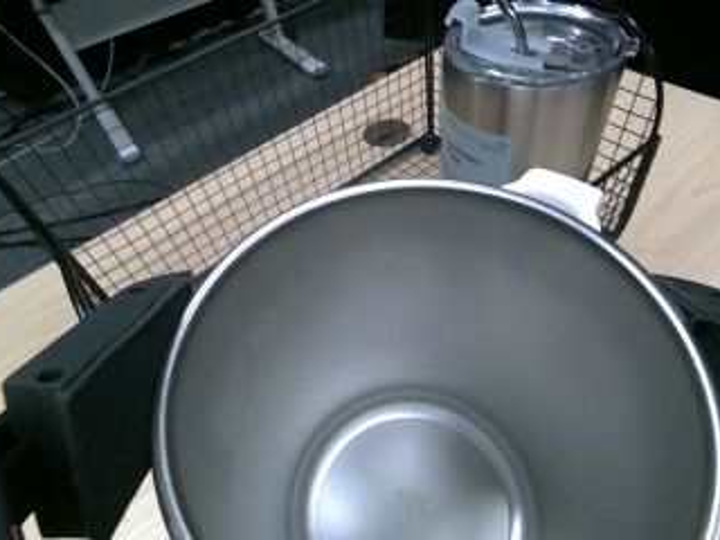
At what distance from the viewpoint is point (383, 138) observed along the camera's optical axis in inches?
19.68

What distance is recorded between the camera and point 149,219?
0.46m

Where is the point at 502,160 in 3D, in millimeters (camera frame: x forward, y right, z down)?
(246, 73, -55)

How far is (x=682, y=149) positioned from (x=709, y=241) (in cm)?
11.5

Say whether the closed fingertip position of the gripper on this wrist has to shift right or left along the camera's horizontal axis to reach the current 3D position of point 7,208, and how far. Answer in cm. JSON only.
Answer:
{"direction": "left", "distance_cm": 114.0}

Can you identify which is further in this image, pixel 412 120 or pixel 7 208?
pixel 7 208

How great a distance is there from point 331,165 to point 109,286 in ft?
0.74

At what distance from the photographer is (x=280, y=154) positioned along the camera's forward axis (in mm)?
505

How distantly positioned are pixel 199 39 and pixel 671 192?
228.7 cm

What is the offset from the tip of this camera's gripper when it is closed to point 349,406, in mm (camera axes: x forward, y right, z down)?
(-8, -15, 22)

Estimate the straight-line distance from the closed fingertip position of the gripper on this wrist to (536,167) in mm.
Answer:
165

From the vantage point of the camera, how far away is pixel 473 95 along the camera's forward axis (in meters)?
0.23

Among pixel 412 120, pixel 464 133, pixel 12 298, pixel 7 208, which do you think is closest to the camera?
pixel 464 133

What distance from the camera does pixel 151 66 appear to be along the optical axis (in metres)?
2.09

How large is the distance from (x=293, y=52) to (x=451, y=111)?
196.3cm

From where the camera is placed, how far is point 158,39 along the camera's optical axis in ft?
6.94

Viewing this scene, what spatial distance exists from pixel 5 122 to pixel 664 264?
233.9 cm

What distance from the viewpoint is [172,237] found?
1.453 feet

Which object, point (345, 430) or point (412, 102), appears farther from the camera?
point (412, 102)

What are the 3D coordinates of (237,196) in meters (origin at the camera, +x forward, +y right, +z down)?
(0.467, -0.116, -0.069)

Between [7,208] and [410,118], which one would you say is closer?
[410,118]

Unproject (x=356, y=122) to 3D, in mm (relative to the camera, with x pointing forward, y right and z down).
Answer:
(524, -3, -158)

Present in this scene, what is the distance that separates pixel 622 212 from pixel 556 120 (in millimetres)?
150

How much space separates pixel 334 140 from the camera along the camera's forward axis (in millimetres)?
507

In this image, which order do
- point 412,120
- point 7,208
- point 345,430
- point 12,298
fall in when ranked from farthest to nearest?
point 7,208
point 412,120
point 12,298
point 345,430

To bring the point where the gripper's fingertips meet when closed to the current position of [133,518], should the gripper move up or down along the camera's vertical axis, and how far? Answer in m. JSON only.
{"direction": "down", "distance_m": 0.137}

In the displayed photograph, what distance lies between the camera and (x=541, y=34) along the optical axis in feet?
0.81
